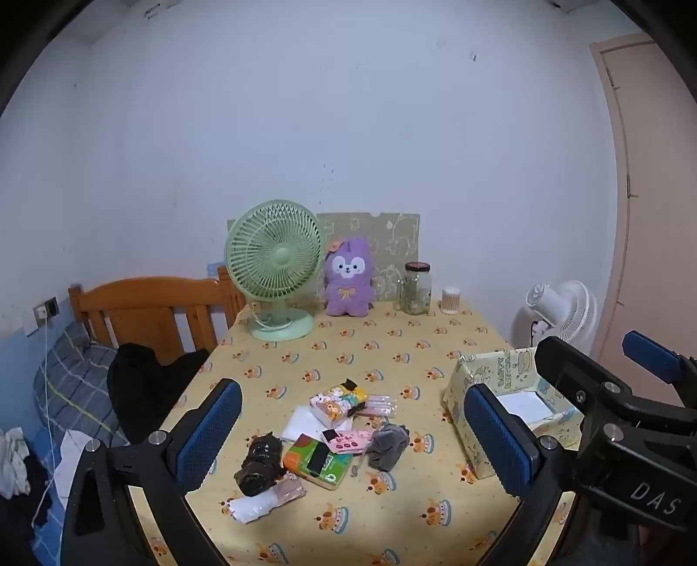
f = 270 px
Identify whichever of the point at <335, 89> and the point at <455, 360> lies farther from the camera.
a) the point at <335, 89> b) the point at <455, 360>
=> a
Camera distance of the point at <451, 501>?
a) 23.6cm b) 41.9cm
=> a
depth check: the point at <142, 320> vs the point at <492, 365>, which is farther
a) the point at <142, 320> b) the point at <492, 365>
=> a
